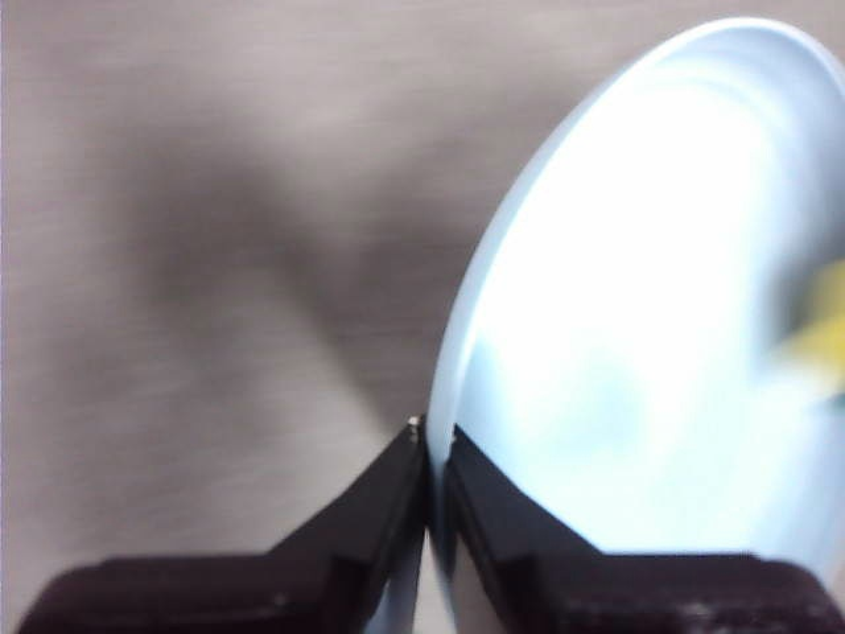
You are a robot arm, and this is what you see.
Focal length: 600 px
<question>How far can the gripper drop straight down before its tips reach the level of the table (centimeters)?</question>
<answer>12.5</answer>
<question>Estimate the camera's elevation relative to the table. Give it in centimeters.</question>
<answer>26.0</answer>
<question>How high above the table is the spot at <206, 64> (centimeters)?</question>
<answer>0.0</answer>
